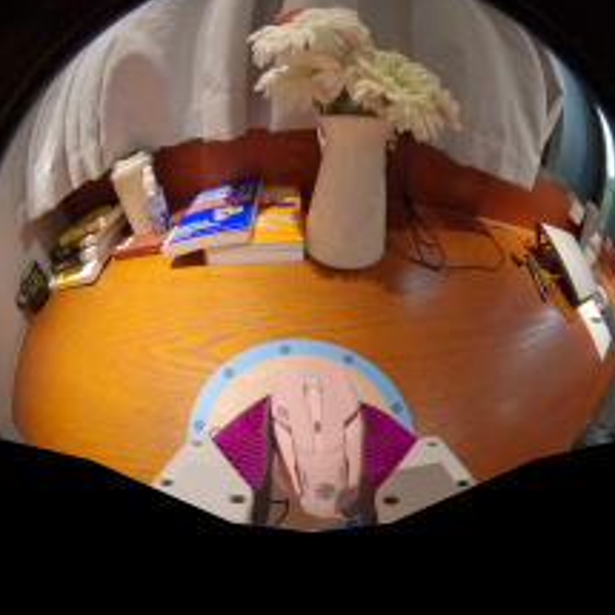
[INFO] larger camera distance the surface at (x=424, y=150) or the surface at (x=281, y=253): the surface at (x=424, y=150)
[INFO] the surface at (x=258, y=164) to the surface at (x=459, y=476) straight line: 53.9 cm
[INFO] true distance the surface at (x=281, y=253) to the surface at (x=424, y=150): 39.4 cm
[INFO] range to the surface at (x=464, y=350): 27.1 cm
[INFO] the surface at (x=502, y=370) depth value: 24.8 cm
